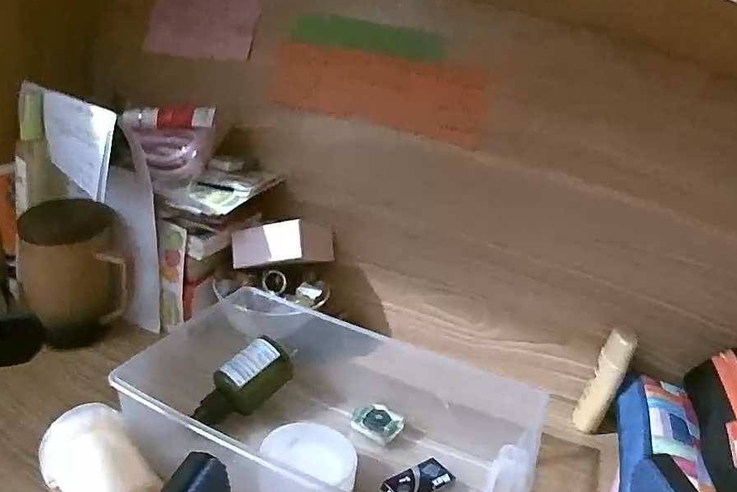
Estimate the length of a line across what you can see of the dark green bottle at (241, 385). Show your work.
True size: about 4.1 cm
Edges: (223, 364), (260, 406)
Apparent size = sqrt((260 - 223)^2 + (406 - 364)^2) = 56 px
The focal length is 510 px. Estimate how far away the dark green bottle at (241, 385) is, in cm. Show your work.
Distance from the camera = focal length * true size / apparent size = 510 * 4.1 / 56 = 37.3 cm
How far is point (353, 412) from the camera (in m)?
0.400
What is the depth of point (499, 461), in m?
0.391
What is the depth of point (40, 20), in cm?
34.9
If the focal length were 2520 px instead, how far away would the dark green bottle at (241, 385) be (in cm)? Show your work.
Distance from the camera = focal length * true size / apparent size = 2520 * 4.1 / 56 = 184.5 cm
